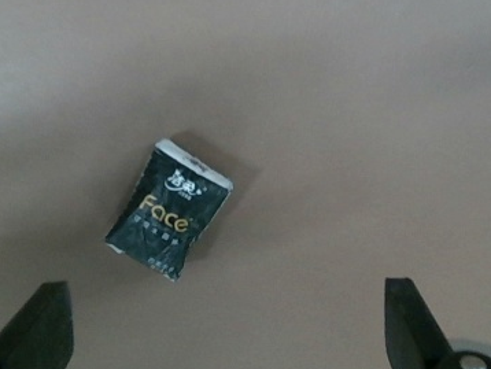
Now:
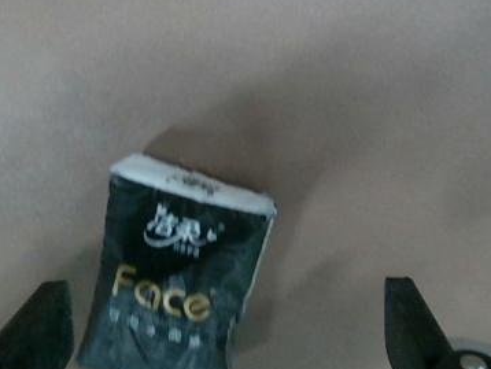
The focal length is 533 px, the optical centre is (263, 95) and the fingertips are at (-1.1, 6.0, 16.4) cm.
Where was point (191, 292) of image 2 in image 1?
[180, 217]
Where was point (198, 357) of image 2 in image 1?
[173, 251]
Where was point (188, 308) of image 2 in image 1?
[177, 224]
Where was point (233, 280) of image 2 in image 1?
[202, 217]
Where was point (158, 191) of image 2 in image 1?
[178, 163]
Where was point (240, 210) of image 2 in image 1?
[216, 183]
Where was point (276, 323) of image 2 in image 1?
[214, 248]
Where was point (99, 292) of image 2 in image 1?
[131, 205]
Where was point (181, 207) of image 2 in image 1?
[187, 174]
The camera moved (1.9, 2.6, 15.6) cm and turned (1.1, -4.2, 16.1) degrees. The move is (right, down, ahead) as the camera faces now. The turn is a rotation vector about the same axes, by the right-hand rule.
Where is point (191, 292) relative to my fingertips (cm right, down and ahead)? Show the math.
Match in image 1: (180, 217)
Lens distortion: small
Without the rotation = (180, 217) rotated by (-1.1, 4.2, -16.1) degrees = (257, 240)
Parallax in x = 257 - 191 = 66 px
Pixels from centre = 257 - 263 = -6 px
Depth = (focal length * move right - pixels from centre * move ahead) / parallax = (533 * 1.9 - (-6) * 15.6) / 66 = (1012.7 - (-93.6)) / 66 = 1106.3 / 66 = 16.8 cm
Right of the camera = (x - centre x) * depth / focal length = (191 - 263) * 16.8 / 533 = -2.3 cm
Down from the camera = (y - centre y) * depth / focal length = (292 - 95) * 16.8 / 533 = 6.2 cm
From the fingertips = (right, down, depth) - fingertips = (-2.3, 6.2, 16.8) - (-1.1, 6.0, 16.4) = (-1.2, 0.2, 0.4) cm
Between the fingers? yes
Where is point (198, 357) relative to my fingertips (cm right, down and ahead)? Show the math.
Match in image 1: (173, 251)
Lens distortion: small
Without the rotation = (173, 251) rotated by (-1.1, 4.2, -16.1) degrees = (260, 274)
Parallax in y = 274 - 357 = -83 px
Pixels from centre = 274 - 95 = 179 px
Depth = (focal length * move down - pixels from centre * move ahead) / parallax = (533 * 2.6 - 179 * 15.6) / (-83) = (1385.8 - 2792.4) / (-83) = -1406.6 / (-83) = 16.9 cm
Right of the camera = (x - centre x) * depth / focal length = (198 - 263) * 16.9 / 533 = -2.1 cm
Down from the camera = (y - centre y) * depth / focal length = (357 - 95) * 16.9 / 533 = 8.3 cm
From the fingertips = (right, down, depth) - fingertips = (-2.1, 8.3, 16.9) - (-1.1, 6.0, 16.4) = (-1.0, 2.3, 0.5) cm
Between the fingers? no
